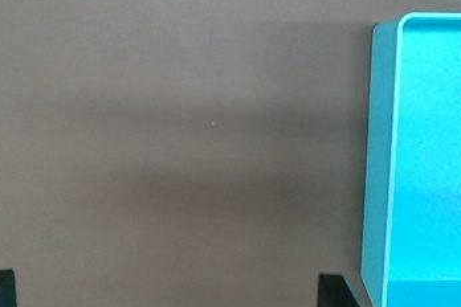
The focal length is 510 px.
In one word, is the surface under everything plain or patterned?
Plain
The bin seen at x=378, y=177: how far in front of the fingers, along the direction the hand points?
Something like 0.355 m.
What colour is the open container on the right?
It is bright blue.
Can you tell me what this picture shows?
A bright blue open container sits at the right edge of a mostly bare greyish-brown surface, with two dark gripper tips showing at the bottom.
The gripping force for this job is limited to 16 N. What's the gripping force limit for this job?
The gripping force limit is 16 N.
